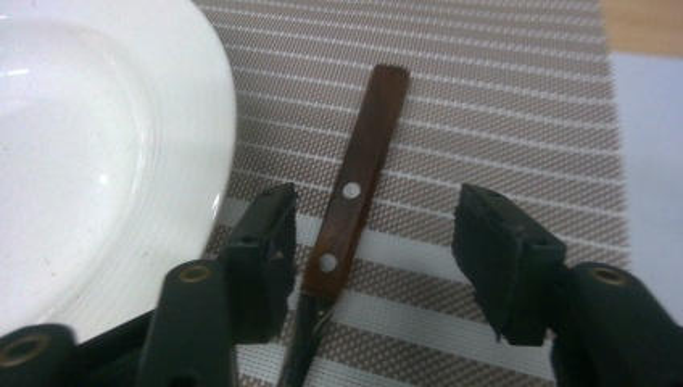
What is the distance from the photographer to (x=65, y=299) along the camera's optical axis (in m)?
0.11

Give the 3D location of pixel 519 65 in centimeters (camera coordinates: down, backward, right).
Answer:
(-5.7, -15.6, 8.0)

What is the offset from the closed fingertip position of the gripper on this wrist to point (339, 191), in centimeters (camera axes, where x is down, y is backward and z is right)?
(-0.7, -1.5, -1.0)

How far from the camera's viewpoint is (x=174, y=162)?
0.11 metres

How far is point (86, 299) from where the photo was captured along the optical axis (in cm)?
10.0

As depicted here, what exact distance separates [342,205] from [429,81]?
7.3cm

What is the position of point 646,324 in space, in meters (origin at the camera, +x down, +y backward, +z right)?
(0.020, -0.054, 0.047)

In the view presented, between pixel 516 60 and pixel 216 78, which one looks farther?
pixel 516 60

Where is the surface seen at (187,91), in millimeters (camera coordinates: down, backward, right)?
(-35, -120, -53)

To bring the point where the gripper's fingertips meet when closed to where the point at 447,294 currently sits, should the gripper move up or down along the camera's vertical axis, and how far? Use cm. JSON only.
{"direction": "down", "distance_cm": 2.7}

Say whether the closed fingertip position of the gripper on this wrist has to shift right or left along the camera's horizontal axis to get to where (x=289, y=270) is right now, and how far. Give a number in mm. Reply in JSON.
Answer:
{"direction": "left", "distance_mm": 22}

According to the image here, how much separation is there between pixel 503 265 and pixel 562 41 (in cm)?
14.0

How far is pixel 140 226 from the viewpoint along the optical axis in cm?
10.6

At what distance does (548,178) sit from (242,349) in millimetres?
125

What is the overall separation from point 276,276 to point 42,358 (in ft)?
0.13

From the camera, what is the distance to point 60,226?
128 millimetres

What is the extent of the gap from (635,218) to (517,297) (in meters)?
0.09

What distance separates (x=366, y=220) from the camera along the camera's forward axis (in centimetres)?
12.7

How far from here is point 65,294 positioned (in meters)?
0.11

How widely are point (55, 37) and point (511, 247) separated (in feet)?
0.62

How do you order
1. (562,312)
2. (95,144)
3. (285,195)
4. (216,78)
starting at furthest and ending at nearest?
1. (95,144)
2. (216,78)
3. (285,195)
4. (562,312)

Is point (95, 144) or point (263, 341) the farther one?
point (95, 144)

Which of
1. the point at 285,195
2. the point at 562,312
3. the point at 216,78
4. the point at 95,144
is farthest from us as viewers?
the point at 95,144

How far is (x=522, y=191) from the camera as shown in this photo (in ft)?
0.43

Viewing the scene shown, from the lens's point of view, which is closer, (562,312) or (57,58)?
(562,312)

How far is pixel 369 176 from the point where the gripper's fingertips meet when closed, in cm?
2.1

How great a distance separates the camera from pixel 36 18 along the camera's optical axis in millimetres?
148
